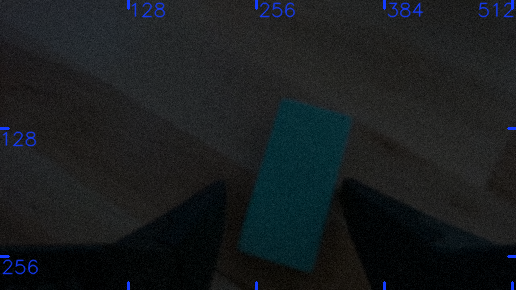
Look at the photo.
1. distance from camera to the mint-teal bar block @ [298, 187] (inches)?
The mint-teal bar block @ [298, 187] lies at roughly 3.8 inches from the camera.
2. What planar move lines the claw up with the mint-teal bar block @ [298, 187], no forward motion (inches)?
Depth aside, aligning with the mint-teal bar block @ [298, 187] needs a move of 0.1 inches right and 0.3 inches up.
